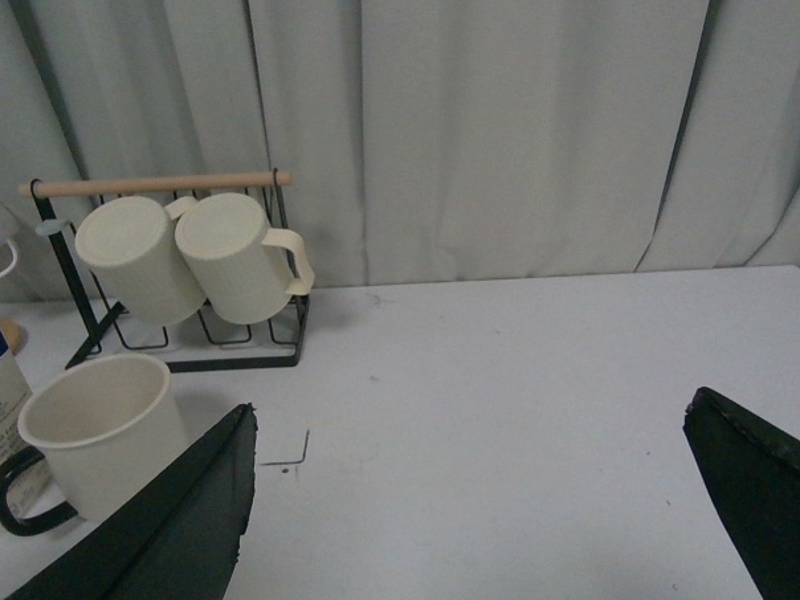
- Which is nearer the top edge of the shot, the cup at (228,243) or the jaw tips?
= the cup at (228,243)
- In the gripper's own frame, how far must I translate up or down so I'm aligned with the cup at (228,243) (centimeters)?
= down 11.0
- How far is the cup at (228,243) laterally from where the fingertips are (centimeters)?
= left 15.2
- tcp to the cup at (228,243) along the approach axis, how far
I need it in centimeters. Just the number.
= 30.8
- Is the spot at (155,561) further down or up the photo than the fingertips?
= down
